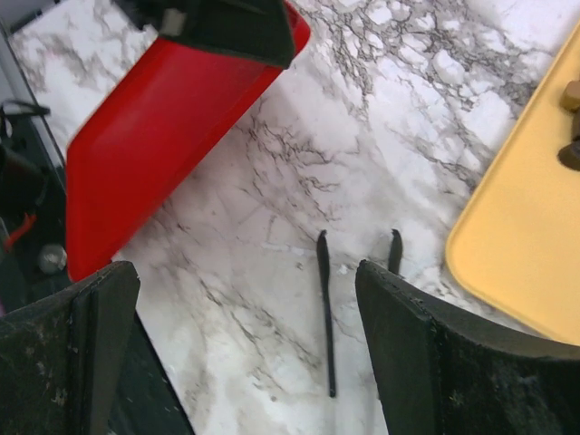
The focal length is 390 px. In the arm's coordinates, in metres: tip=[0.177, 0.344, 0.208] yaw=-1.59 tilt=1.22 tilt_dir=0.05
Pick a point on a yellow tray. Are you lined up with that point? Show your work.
Yellow tray: pixel (543, 245)
Spot straight below the gripper: (299, 319)
Gap right in the picture ≈ 0.193 m
Gap up in the picture ≈ 0.050 m
Picture right, in the arm's axes = (cos(yaw), sin(yaw)) = (cos(-1.59), sin(-1.59)) = (-0.019, -1.000)
Picture up, in the arm's axes = (-sin(yaw), cos(yaw)) = (1.000, -0.019)
Move = gap right * picture right + gap up * picture up = 0.193 * (-0.019, -1.000) + 0.050 * (1.000, -0.019) = (0.046, -0.194) m
Target = tip + move = (0.177, 0.344) + (0.046, -0.194) = (0.223, 0.150) m
Length of the move = sqrt(0.046^2 + (-0.194)^2) = 0.199 m
Lined up (within 0.02 m)? 0.199 >= 0.02, so no
